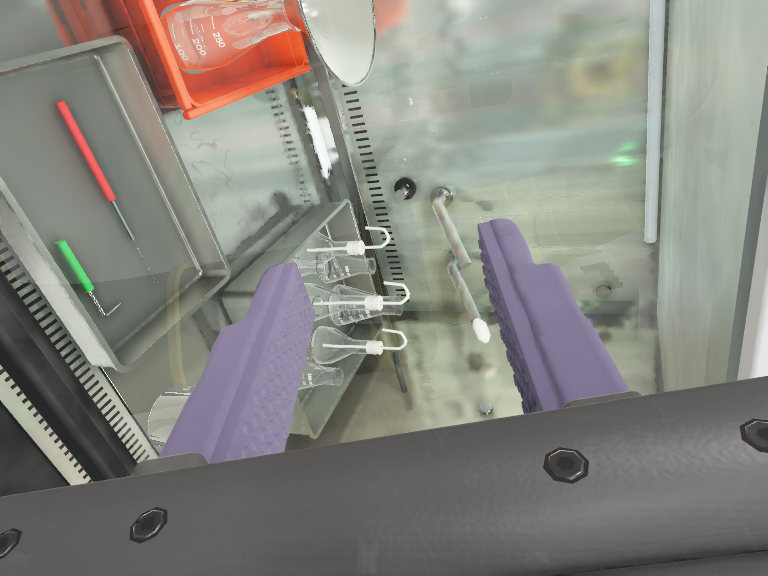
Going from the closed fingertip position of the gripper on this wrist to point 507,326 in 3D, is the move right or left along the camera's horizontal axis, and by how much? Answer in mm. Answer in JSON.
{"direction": "right", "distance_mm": 24}

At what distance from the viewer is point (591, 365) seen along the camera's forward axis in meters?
0.086

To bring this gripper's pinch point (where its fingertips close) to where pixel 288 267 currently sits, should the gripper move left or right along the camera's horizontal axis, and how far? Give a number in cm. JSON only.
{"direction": "left", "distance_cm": 3.0}

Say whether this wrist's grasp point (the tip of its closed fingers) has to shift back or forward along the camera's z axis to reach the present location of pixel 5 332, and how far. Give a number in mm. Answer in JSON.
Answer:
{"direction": "forward", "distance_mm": 241}

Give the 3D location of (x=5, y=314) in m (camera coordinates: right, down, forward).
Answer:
(-0.290, 0.020, 0.395)

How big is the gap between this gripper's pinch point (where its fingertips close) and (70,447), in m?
0.436

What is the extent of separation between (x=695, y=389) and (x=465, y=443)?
1.11 inches

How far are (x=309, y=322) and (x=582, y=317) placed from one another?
0.080 meters

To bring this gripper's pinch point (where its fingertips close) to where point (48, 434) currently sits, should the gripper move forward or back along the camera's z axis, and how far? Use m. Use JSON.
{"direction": "forward", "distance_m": 0.375}

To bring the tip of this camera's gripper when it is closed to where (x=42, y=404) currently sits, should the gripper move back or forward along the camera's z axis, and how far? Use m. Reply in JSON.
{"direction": "forward", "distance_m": 0.273}

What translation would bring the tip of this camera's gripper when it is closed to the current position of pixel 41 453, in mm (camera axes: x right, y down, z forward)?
(-337, 166, 350)

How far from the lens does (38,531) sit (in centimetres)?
6.7

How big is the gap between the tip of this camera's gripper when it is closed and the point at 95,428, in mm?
427

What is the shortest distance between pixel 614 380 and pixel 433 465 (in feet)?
0.125

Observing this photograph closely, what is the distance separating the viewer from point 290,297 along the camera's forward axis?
14.0 centimetres

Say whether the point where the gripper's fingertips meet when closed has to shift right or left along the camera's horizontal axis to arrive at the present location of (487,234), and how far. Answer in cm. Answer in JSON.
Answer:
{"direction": "right", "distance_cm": 2.5}

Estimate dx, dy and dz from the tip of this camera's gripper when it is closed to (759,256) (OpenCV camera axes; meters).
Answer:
(0.177, -0.010, 0.093)

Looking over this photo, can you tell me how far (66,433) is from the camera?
443 millimetres

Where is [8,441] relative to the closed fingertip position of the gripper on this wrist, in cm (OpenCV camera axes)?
(-34.8, 14.6, 32.1)

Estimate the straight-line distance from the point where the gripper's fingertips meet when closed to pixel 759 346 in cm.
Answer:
22.0
